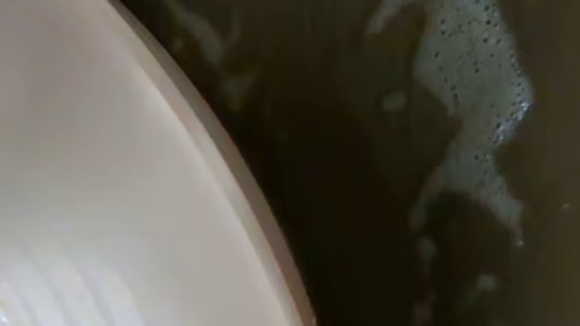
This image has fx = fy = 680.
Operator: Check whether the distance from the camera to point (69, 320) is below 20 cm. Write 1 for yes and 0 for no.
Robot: 1
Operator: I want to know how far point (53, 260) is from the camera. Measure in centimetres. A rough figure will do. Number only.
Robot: 11
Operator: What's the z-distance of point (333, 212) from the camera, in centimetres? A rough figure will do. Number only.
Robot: 9
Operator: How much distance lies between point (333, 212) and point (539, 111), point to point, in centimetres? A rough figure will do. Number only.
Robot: 3
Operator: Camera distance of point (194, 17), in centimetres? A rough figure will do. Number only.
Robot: 9
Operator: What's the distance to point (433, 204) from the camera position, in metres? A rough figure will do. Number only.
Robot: 0.08
